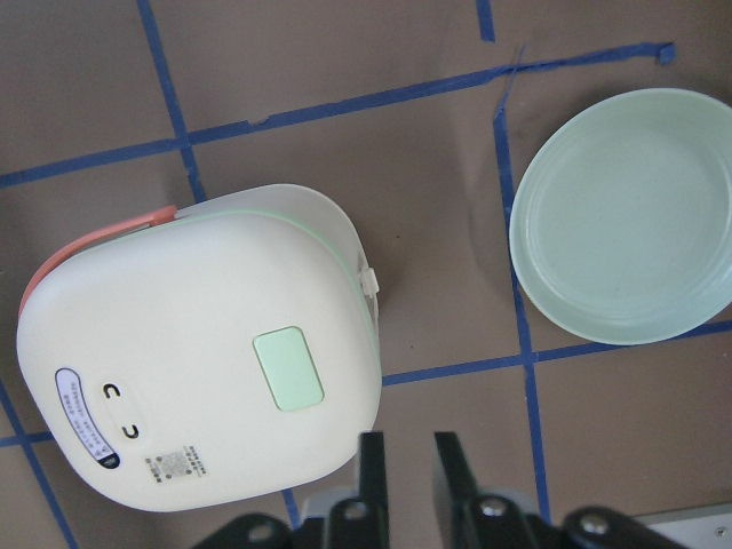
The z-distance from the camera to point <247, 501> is 527mm.
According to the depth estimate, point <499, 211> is 429mm from the camera.
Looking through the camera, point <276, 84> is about 405mm away.
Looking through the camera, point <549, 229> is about 419mm away.
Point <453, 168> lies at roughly 420mm from the camera.
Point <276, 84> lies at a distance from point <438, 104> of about 125mm.
